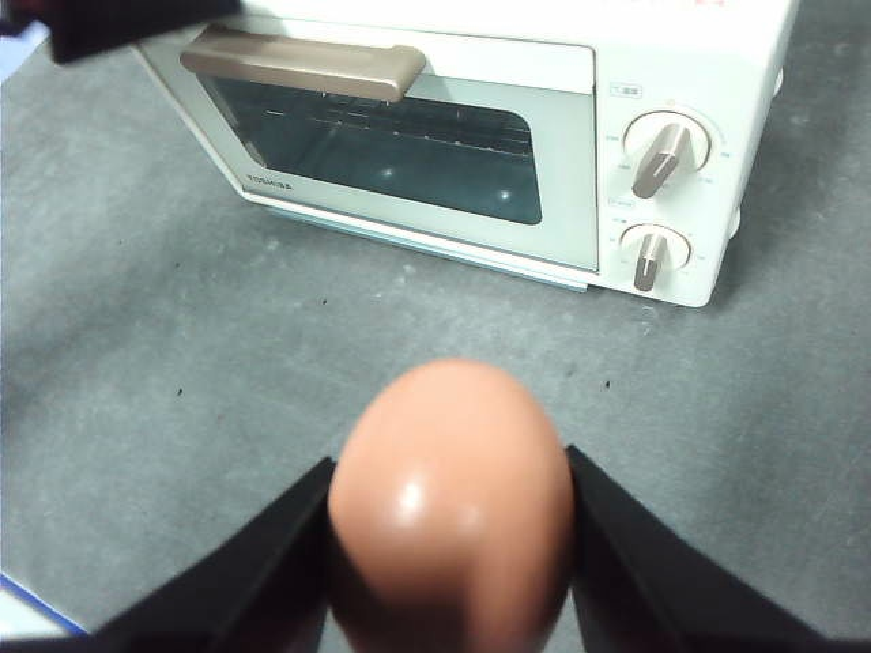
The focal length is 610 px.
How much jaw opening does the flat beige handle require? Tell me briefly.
Around 2.5 cm, I'd say.
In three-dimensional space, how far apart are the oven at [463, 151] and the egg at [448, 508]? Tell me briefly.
Straight line: 42.4 cm.
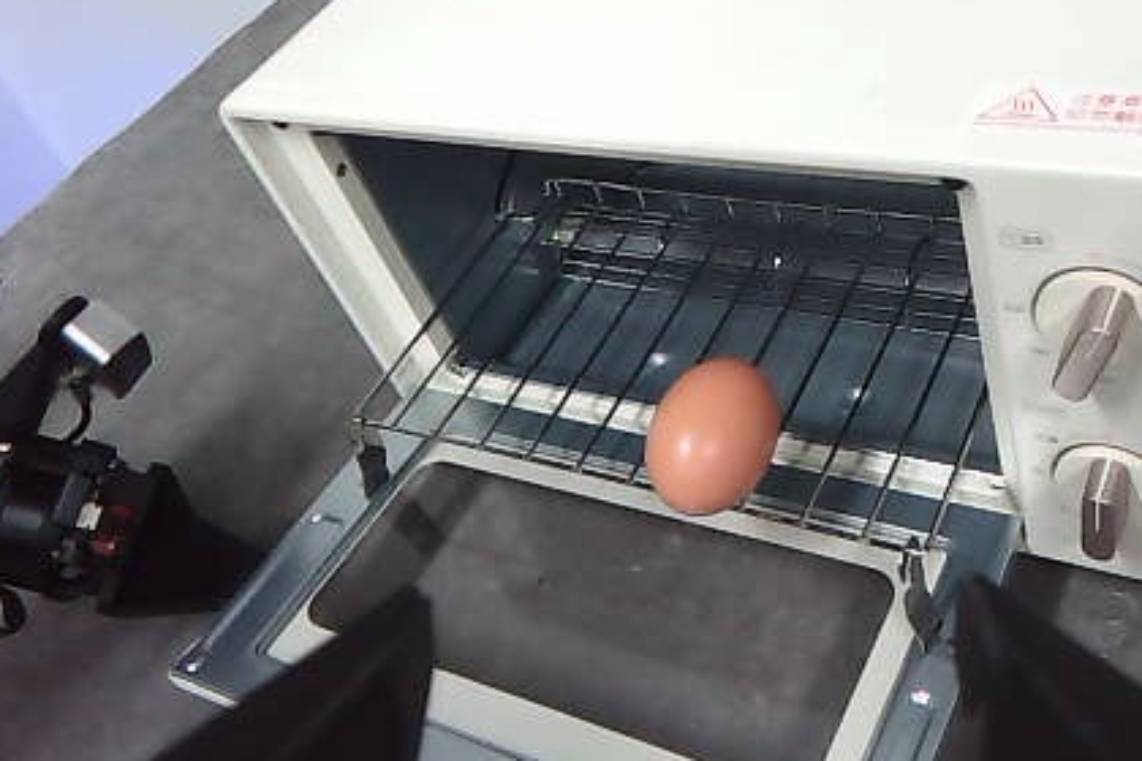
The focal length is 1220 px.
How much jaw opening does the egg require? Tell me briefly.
Around 4.4 cm, I'd say.
